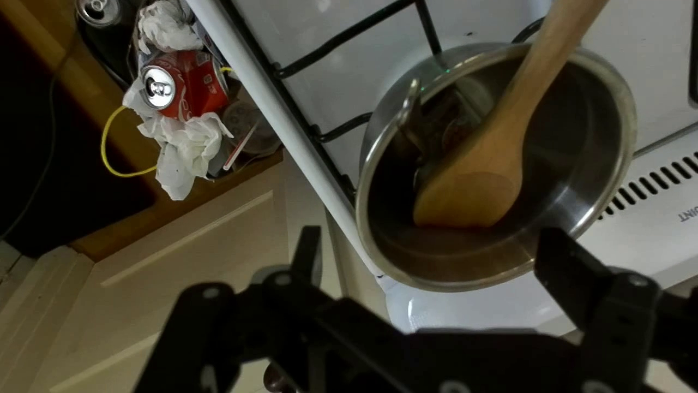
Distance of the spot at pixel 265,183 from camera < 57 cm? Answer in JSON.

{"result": false}

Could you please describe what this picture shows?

A metal pot with a wooden utensil in it sits on a white stove, with a black gripper in the foreground and a pile of crushed cans and crumpled tissues off to the side.

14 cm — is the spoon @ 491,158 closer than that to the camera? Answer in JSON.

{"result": false}

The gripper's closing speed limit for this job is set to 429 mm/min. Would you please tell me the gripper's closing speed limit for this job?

429 mm/min

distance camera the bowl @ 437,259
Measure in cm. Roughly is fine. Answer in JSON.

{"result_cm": 29}

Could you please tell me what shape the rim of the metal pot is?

The rim of the pot is round.

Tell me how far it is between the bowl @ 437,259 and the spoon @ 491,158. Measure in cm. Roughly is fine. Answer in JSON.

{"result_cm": 9}

